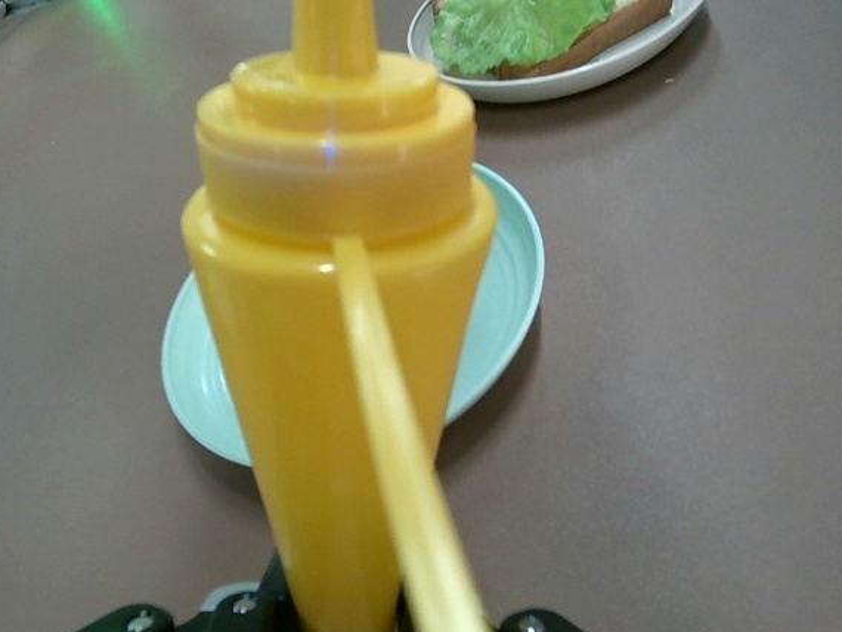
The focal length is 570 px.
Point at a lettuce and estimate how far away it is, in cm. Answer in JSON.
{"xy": [477, 36], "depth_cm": 36.3}
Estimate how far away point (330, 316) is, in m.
0.07
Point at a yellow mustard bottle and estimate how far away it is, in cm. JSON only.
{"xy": [334, 139], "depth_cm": 6.7}
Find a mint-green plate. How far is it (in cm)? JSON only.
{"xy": [511, 284], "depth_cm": 26.9}
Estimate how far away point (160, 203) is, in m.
0.43
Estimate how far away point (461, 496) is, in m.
0.23
